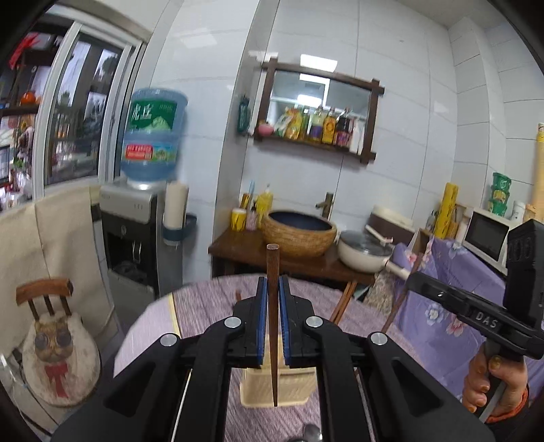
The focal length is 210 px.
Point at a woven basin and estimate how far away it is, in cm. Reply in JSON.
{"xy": [301, 234], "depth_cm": 88.3}
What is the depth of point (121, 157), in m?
0.655
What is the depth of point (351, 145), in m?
1.061
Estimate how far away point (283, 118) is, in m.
1.071
